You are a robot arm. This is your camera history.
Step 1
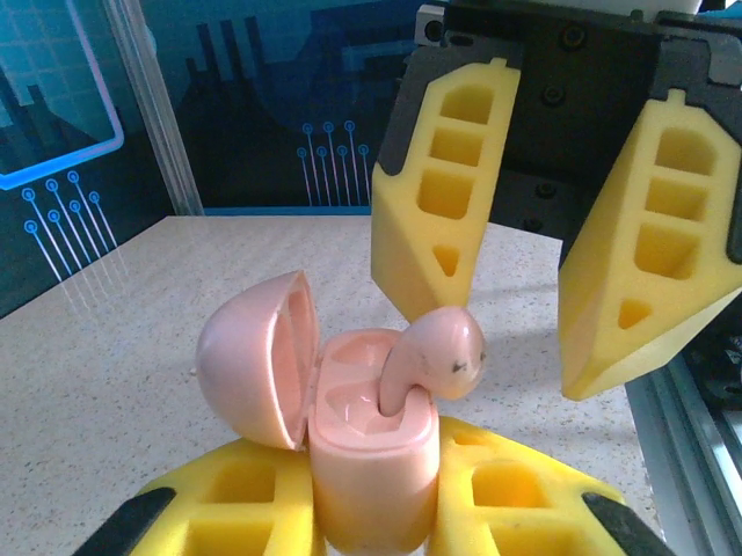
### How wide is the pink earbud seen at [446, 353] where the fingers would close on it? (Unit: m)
I'd say 0.017 metres.

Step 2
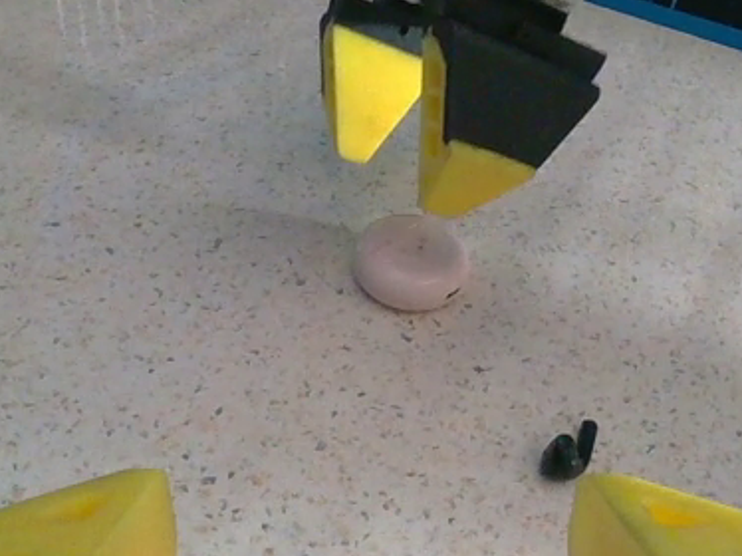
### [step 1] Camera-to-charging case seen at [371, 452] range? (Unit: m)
Estimated at 0.060 metres.

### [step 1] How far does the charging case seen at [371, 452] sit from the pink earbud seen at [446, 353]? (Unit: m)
approx 0.019 metres

